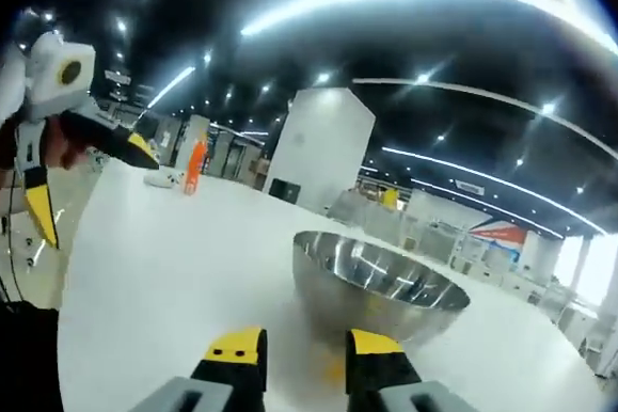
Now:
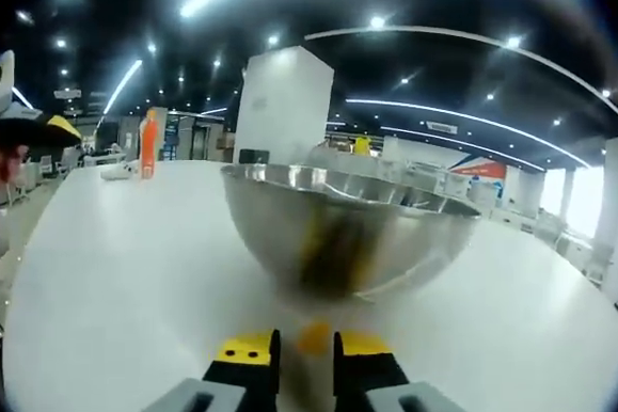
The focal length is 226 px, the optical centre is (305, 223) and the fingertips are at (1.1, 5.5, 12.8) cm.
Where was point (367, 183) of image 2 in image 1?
[394, 260]
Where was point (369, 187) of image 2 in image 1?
[395, 264]
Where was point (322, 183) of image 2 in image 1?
[359, 256]
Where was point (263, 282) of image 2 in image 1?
[299, 321]
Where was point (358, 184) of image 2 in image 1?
[387, 260]
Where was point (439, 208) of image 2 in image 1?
[437, 298]
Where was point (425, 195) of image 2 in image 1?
[436, 277]
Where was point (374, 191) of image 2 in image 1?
[397, 269]
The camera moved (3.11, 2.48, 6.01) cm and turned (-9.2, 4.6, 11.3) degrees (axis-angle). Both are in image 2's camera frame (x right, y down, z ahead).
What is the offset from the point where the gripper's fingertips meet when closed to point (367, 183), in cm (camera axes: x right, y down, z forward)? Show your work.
In image 1: (394, 260)
Lens distortion: too large to triangulate
Depth: about 24.3 cm
Right of the camera: about 6.9 cm
Down from the camera: about -4.5 cm
Offset = (right, down, depth) - fingertips = (6.9, -4.5, 24.3) - (1.1, 5.5, 12.8) = (5.8, -10.0, 11.5) cm
Would closing now pinch that exact spot? no
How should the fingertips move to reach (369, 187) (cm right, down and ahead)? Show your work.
In image 1: (395, 264)
Lens distortion: too large to triangulate
Depth: about 23.6 cm
Right of the camera: about 6.9 cm
Down from the camera: about -3.9 cm
Offset = (right, down, depth) - fingertips = (6.9, -3.9, 23.6) - (1.1, 5.5, 12.8) = (5.8, -9.4, 10.8) cm
Would closing now pinch that exact spot? no
